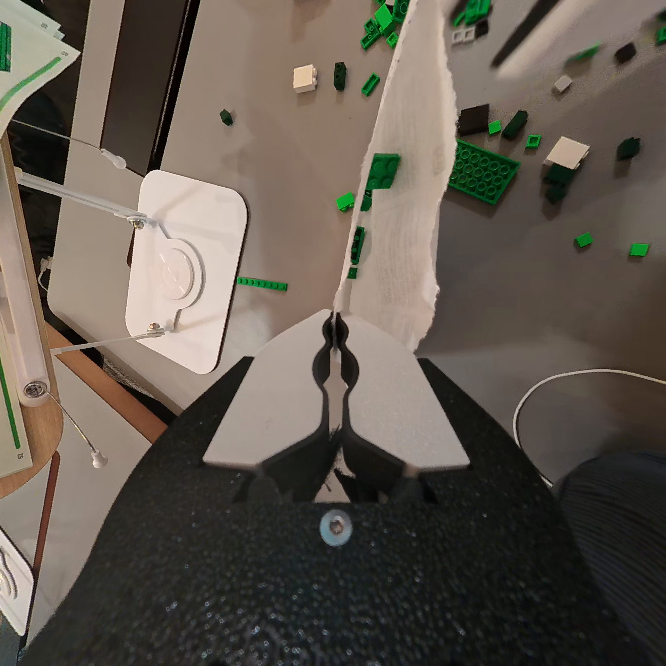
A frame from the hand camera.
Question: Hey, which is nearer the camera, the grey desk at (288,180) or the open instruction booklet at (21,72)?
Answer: the open instruction booklet

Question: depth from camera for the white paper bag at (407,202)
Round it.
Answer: 12 cm

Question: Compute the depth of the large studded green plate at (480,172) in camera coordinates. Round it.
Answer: 22 cm

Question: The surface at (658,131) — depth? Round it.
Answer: 19 cm

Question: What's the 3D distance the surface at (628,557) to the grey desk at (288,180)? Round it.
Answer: 36 cm

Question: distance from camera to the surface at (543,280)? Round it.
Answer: 22 cm

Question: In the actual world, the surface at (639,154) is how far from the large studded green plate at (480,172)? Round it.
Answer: 10 cm

